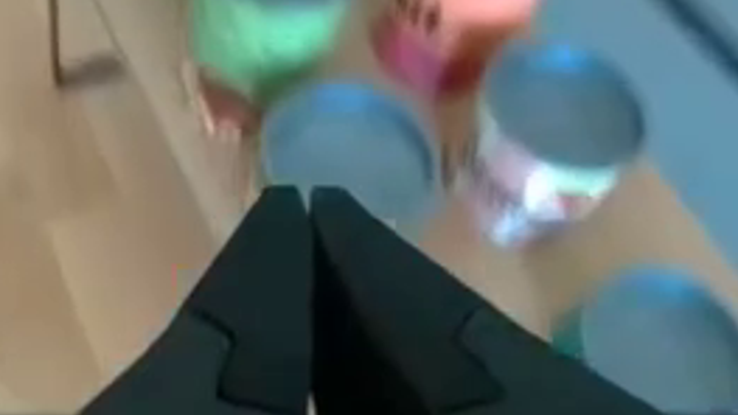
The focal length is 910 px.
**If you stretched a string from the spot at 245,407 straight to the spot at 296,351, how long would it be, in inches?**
0.4 inches

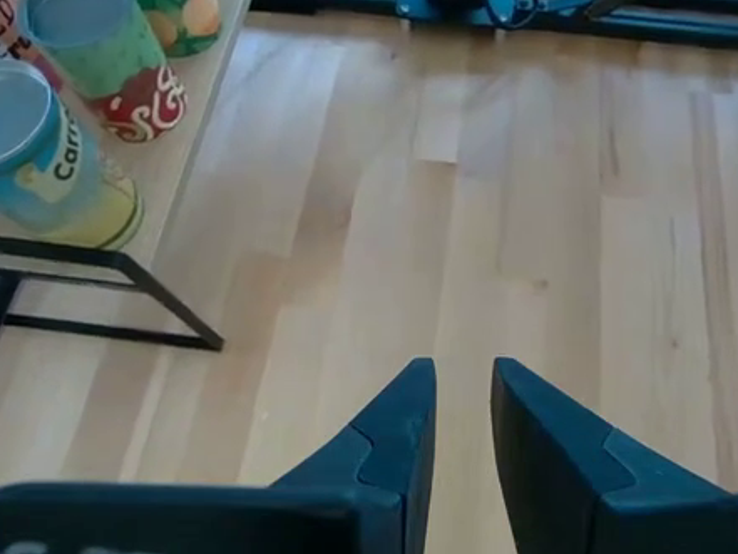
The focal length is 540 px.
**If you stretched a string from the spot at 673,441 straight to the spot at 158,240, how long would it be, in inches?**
16.4 inches

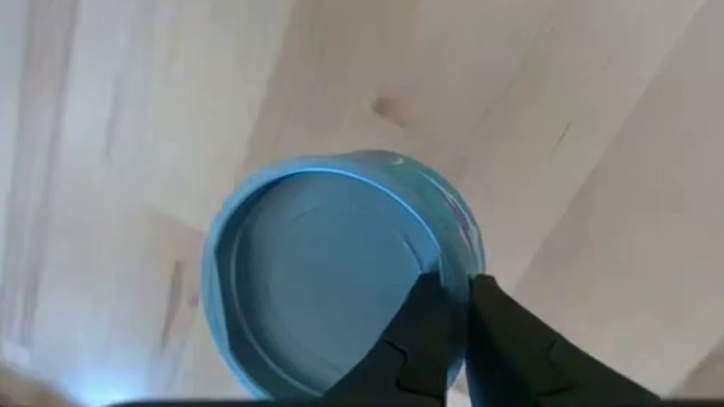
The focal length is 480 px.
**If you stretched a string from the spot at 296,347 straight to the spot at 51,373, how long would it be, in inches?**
11.3 inches

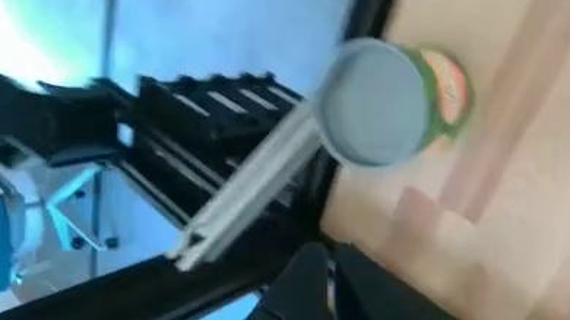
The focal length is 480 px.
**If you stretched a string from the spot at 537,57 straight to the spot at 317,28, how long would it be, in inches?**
43.3 inches

